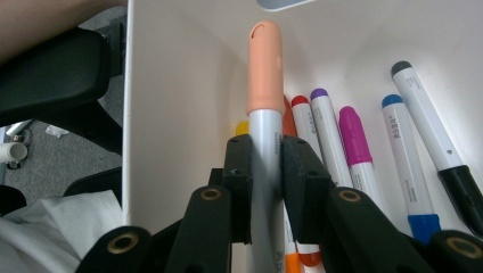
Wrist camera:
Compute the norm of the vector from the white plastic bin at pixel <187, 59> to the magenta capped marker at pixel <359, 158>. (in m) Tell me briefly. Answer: Just about 0.14 m.
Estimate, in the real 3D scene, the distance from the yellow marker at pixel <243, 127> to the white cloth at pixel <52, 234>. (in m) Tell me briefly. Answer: About 0.30 m apart.
